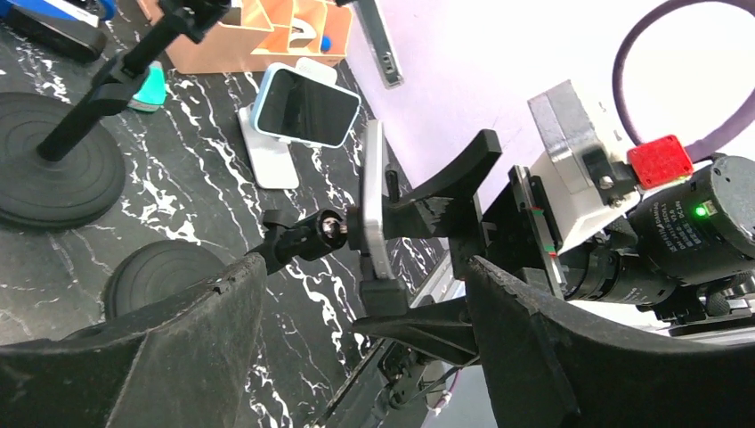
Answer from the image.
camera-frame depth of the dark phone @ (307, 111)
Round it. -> The depth of the dark phone @ (307, 111) is 44 cm.
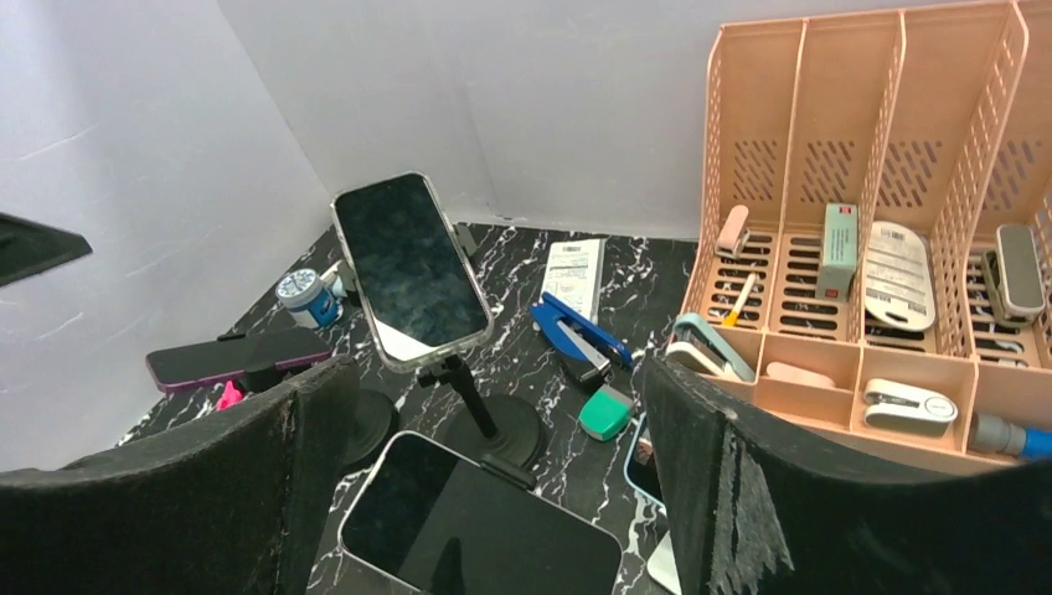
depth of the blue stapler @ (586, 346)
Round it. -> The depth of the blue stapler @ (586, 346) is 63 cm.
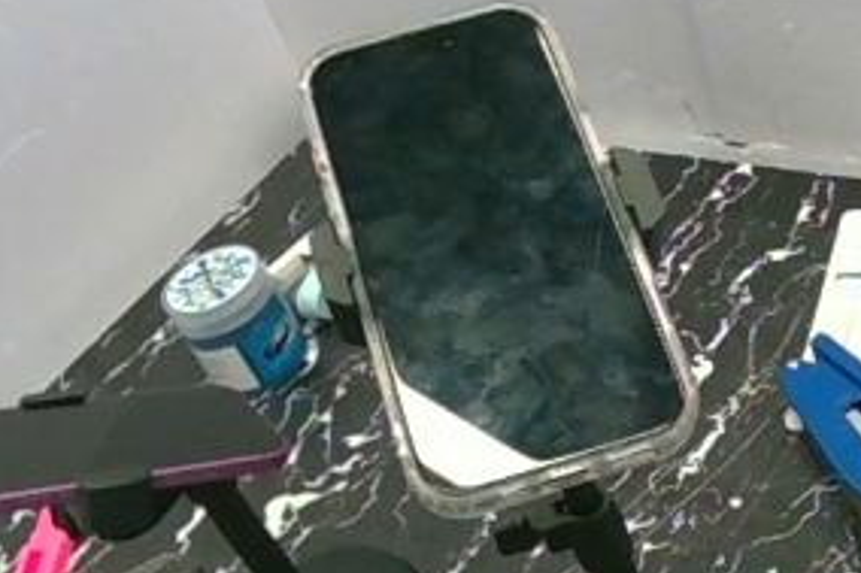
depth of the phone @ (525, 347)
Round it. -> The depth of the phone @ (525, 347) is 33 cm.
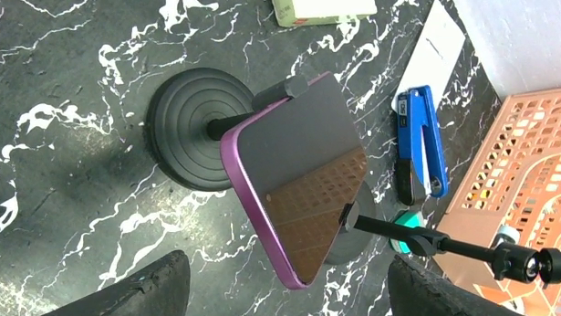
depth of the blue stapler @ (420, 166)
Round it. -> The depth of the blue stapler @ (420, 166) is 51 cm.
